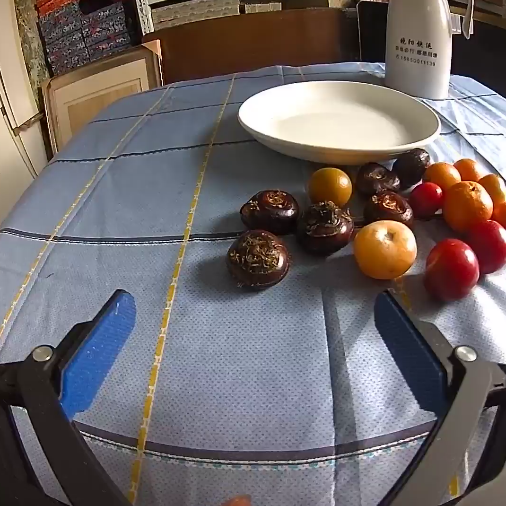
- gripper opening for the dark fruit seen at (x=257, y=257): 4.0 centimeters
- the white thermos jug seen at (x=422, y=27) camera depth: 37.7 centimeters
- the dark fruit seen at (x=257, y=257) observed depth: 18.5 centimeters
